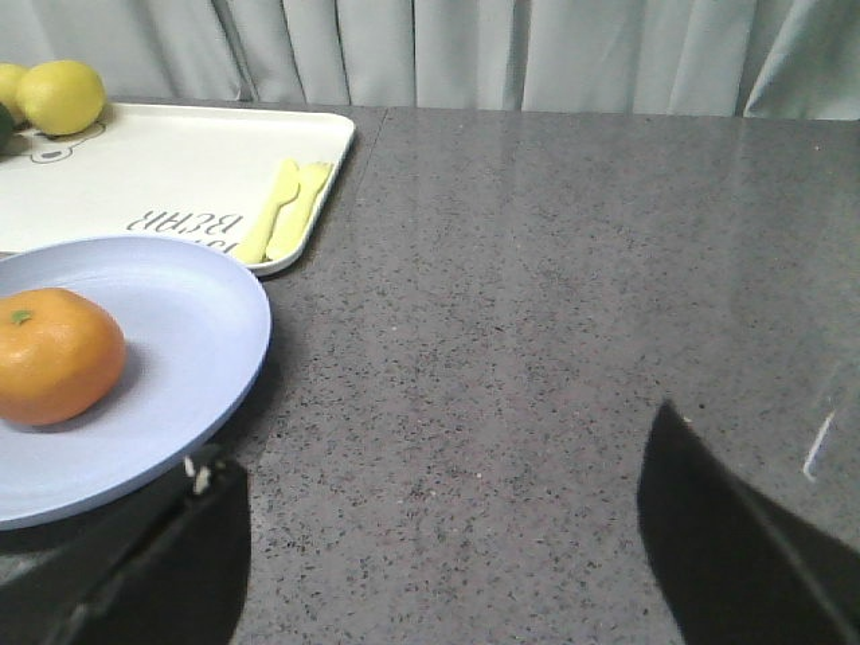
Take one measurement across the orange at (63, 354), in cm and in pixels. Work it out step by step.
Physical span: about 7.0 cm
Edges: (63, 289), (63, 421)
Apparent span = 421 - 289 = 132 px
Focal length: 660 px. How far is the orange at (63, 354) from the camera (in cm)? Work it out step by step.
Distance = focal length * physical span / apparent span = 660 * 7.0 / 132 = 35.0 cm
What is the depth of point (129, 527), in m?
0.09
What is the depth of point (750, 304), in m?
0.45
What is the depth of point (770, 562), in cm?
7.5
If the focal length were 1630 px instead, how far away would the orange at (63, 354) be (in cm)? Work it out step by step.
Distance = focal length * physical span / apparent span = 1630 * 7.0 / 132 = 86.4 cm
